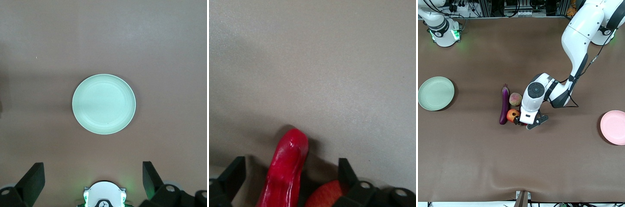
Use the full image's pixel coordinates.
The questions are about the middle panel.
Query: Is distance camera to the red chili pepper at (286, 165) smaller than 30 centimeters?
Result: yes
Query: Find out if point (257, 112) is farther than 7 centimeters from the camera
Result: yes
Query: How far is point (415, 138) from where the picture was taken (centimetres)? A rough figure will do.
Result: 19 centimeters
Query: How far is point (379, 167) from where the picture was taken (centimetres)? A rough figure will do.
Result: 18 centimeters
